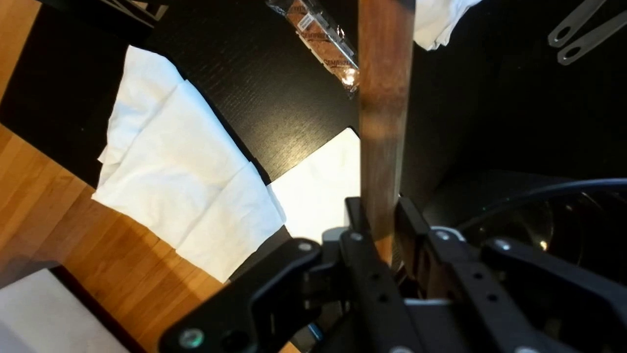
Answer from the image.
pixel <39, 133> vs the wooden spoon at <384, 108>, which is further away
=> pixel <39, 133>
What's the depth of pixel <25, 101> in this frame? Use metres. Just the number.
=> 0.845
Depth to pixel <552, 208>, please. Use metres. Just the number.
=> 0.448
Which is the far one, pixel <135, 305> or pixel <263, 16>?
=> pixel <135, 305>
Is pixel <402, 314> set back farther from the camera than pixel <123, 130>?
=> No.
